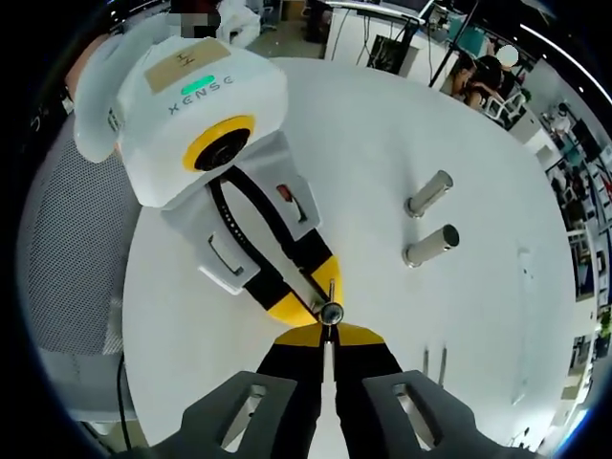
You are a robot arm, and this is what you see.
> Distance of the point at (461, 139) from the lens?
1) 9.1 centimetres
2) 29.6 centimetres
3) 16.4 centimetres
2
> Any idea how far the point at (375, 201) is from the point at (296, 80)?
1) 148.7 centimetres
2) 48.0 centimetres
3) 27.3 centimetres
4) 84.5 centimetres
3
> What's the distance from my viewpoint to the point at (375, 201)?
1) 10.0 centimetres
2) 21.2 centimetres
2
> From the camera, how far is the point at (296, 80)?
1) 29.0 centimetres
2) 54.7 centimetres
1
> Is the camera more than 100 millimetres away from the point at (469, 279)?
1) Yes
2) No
1
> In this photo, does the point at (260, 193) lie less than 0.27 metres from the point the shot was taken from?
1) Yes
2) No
1
